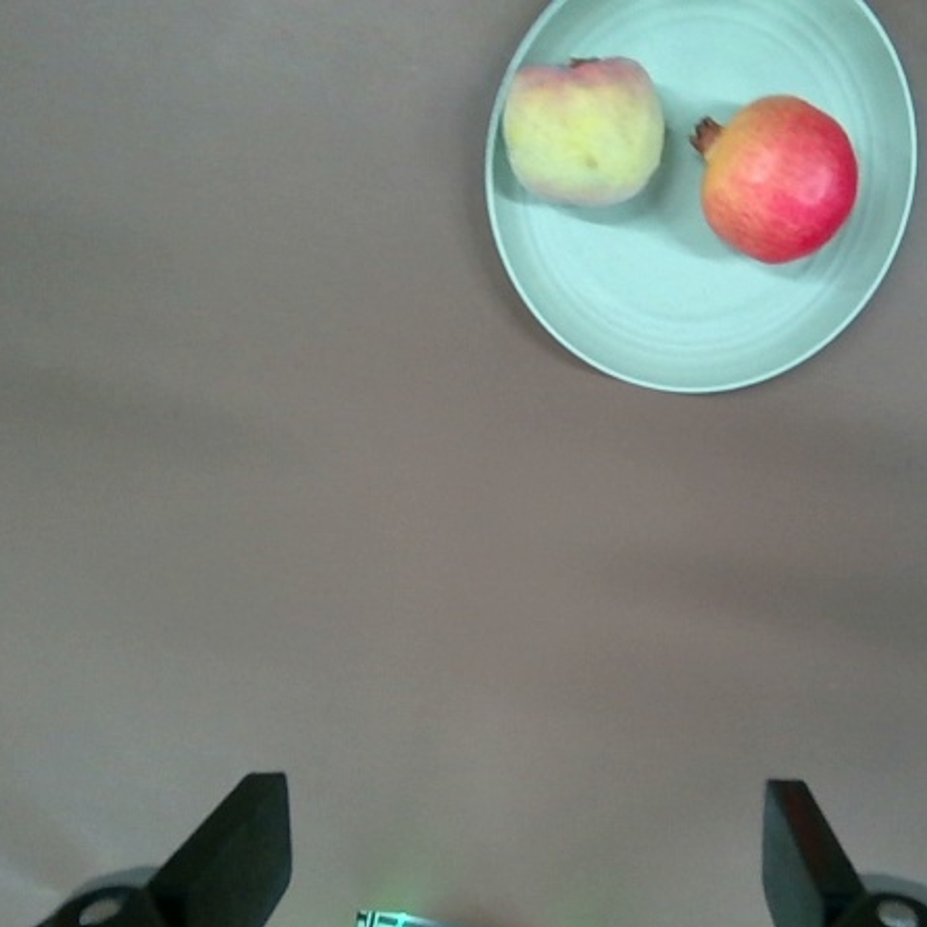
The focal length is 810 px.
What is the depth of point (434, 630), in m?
0.555
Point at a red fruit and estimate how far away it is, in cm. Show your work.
Position in the image: (782, 167)
Edges: (752, 103), (803, 256)
Size in the image = sqrt((803 - 752)^2 + (256 - 103)^2) = 161 px
Actual size: about 7.6 cm
Depth = focal length * actual size / size in the image = 810 * 7.6 / 161 = 38.2 cm
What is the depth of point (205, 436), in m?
0.508
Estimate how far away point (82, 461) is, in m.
0.516
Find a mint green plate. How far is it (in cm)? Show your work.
Position in the image: (634, 282)
Edges: (488, 196), (911, 196)
Size in the image = 911 - 488 = 423 px
Actual size: about 22.6 cm
Depth = focal length * actual size / size in the image = 810 * 22.6 / 423 = 43.3 cm
